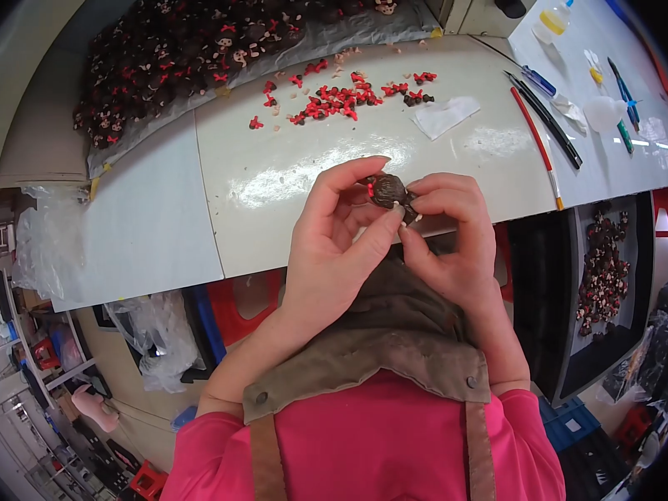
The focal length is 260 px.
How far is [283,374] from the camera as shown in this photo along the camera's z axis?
0.689 ft

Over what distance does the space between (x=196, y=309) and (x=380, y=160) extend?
0.549m

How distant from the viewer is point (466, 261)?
0.565 feet

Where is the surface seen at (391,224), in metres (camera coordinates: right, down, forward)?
(0.040, -0.018, 0.176)

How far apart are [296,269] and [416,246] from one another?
91 mm

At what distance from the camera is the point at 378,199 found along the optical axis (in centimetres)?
17.3

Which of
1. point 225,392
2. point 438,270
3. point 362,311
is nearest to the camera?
point 438,270

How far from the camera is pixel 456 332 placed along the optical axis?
365 millimetres

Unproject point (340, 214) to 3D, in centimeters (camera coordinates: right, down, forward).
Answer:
(0.6, -3.0, 21.5)

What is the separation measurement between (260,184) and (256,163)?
2.3cm

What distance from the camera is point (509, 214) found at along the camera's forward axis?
0.729 feet

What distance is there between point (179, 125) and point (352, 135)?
0.212 meters

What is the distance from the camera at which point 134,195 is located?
267 millimetres

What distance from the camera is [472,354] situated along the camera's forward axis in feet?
0.752

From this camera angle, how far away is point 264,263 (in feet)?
0.856

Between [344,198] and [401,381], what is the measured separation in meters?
0.155

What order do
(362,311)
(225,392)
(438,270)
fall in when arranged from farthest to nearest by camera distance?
(362,311), (225,392), (438,270)

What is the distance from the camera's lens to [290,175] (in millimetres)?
244

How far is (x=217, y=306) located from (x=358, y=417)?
0.565 m

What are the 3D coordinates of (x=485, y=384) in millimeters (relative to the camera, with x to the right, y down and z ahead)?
(147, 125, 188)

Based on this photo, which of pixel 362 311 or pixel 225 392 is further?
pixel 362 311

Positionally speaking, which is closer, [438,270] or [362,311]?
[438,270]
